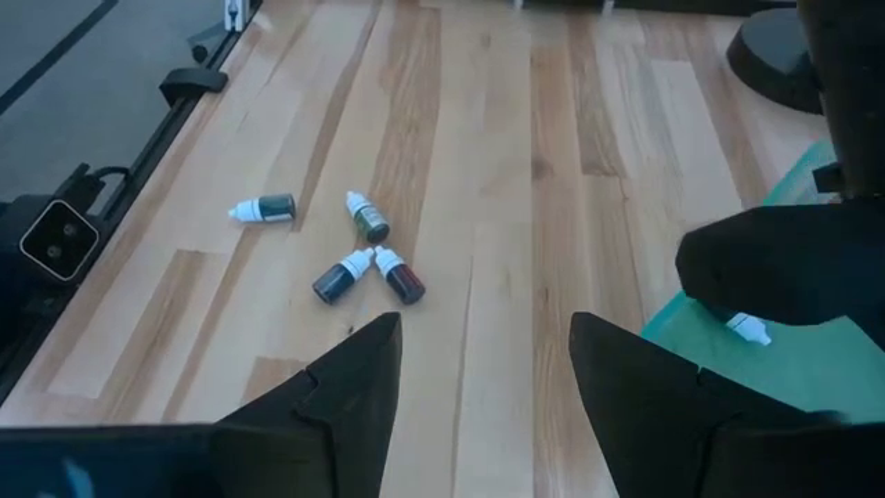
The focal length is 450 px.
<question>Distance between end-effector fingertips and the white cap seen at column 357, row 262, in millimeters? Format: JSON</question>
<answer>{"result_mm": 217}</answer>
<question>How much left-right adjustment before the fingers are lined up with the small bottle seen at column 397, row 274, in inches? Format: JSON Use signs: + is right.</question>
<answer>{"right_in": -1.7}</answer>
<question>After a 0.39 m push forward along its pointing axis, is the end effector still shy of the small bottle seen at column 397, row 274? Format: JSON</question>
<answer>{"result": false}</answer>
